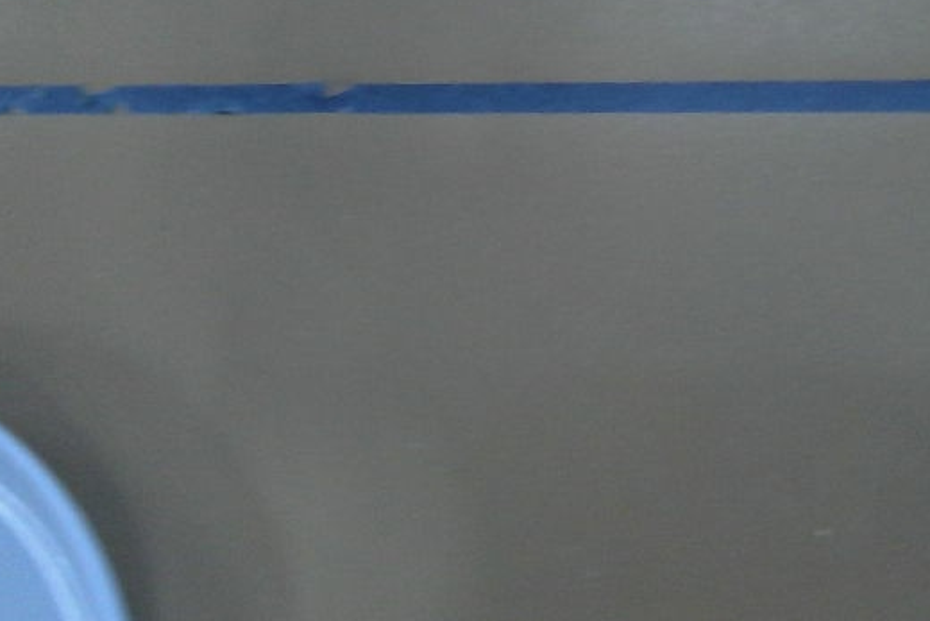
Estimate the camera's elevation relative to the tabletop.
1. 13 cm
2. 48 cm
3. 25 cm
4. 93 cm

3

